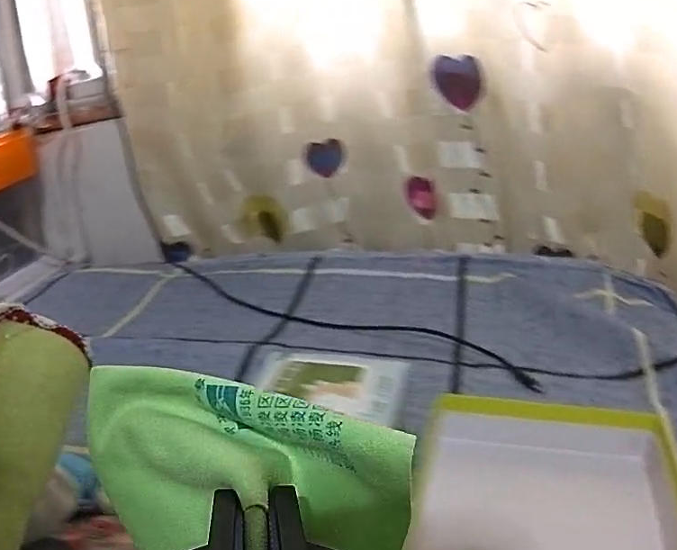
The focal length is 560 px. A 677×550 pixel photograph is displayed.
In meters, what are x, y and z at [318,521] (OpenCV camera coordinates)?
(-0.003, 0.053, 0.111)

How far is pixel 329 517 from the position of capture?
11.0 centimetres

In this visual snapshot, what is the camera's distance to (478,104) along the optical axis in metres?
0.591

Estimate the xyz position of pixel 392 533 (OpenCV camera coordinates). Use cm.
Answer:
(1.3, 5.3, 10.7)

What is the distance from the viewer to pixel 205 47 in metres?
0.574

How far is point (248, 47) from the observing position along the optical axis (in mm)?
576

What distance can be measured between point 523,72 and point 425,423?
0.375 metres

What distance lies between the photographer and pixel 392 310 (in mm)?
531

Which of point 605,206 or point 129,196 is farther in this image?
point 129,196

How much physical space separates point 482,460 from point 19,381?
269 millimetres

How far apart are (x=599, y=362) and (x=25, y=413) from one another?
414 mm

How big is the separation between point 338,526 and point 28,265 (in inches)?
32.24

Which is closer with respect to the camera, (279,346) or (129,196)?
(279,346)

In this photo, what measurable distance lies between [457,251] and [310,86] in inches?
9.67

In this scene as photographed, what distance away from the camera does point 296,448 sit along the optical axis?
0.405ft

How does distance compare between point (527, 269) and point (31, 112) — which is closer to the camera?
point (527, 269)

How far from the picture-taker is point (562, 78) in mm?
523

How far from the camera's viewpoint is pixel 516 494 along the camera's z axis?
297mm

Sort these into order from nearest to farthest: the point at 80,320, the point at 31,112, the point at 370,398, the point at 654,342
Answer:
the point at 370,398, the point at 654,342, the point at 80,320, the point at 31,112

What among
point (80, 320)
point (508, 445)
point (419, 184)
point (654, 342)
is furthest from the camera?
point (419, 184)

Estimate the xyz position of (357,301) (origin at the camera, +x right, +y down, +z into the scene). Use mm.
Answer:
(19, 25, 547)

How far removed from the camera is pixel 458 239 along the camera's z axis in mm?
637

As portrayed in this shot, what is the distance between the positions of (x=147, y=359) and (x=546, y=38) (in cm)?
49.6
